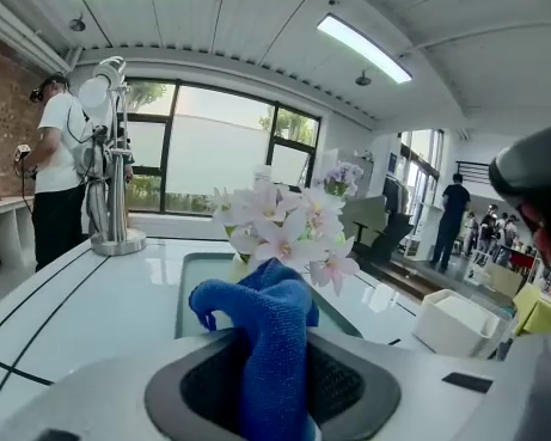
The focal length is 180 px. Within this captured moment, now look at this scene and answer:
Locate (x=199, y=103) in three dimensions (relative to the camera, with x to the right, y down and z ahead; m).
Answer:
(-1.228, -1.956, 2.595)

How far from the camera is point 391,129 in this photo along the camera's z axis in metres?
3.154

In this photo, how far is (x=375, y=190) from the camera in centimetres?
381.7

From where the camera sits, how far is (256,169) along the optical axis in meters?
2.630

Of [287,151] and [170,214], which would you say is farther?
[287,151]

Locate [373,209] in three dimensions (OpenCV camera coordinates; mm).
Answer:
(1861, -230, 3222)

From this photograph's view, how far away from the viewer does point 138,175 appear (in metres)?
2.411

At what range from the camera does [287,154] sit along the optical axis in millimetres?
3355

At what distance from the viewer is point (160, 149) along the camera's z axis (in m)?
2.489

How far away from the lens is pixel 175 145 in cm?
258.0

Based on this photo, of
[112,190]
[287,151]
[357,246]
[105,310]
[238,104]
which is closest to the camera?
[105,310]

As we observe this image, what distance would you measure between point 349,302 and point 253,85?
3290mm

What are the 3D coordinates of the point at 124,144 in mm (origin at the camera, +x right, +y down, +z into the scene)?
(-375, -203, 360)

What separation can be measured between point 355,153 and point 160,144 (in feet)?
10.718

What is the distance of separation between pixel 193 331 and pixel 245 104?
3.481m

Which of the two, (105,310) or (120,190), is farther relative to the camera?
(120,190)

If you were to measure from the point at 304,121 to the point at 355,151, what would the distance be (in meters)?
1.143

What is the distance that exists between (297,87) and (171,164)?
2404 mm

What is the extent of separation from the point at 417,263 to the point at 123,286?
3665 mm

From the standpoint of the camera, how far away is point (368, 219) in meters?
3.134

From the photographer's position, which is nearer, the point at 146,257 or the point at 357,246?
the point at 146,257

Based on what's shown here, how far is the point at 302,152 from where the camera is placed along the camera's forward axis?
11.354 feet

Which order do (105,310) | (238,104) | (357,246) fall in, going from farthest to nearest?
1. (238,104)
2. (357,246)
3. (105,310)
